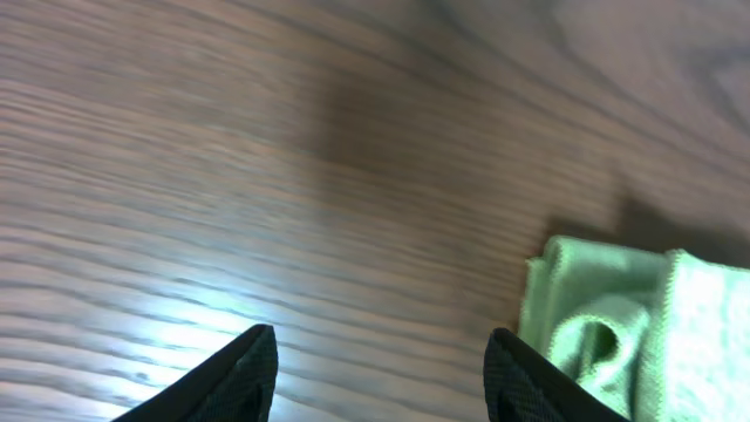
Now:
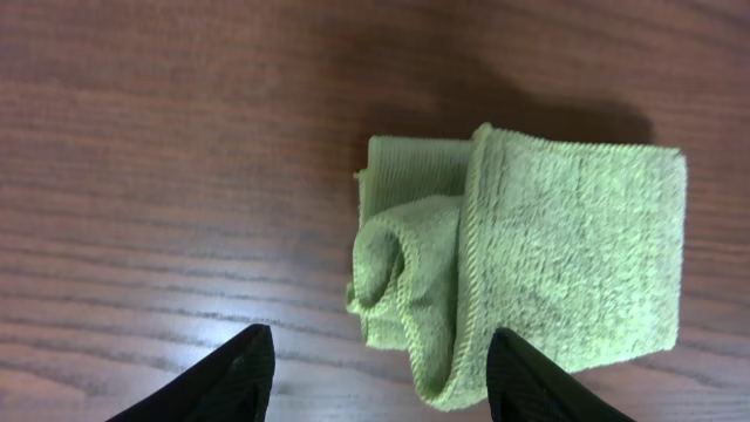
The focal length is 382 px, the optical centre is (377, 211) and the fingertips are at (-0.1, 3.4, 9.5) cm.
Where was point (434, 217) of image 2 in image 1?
[635, 315]
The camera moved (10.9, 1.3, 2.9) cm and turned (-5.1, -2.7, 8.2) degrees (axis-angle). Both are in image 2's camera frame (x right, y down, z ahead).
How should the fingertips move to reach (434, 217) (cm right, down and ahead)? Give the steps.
In image 1: (635, 315)
Lens distortion: small
Corrected for the turn = (635, 315) rotated by (5.1, 2.7, -8.2) degrees = (668, 243)
Parallax in x = 668 - 434 = 234 px
Pixels from centre = 668 - 377 = 291 px
Depth = (focal length × move right - pixels from centre × move ahead) / parallax = (382 × 10.9 - 291 × 2.9) / 234 = (4163.8 - 843.9) / 234 = 3319.9 / 234 = 14.2 cm
Right of the camera = (x - centre x) × depth / focal length = (434 - 377) × 14.2 / 382 = 2.1 cm
Down from the camera = (y - centre y) × depth / focal length = (217 - 211) × 14.2 / 382 = 0.2 cm
Offset = (right, down, depth) - fingertips = (2.1, 0.2, 14.2) - (-0.1, 3.4, 9.5) = (2.2, -3.2, 4.7) cm
Between the fingers? no
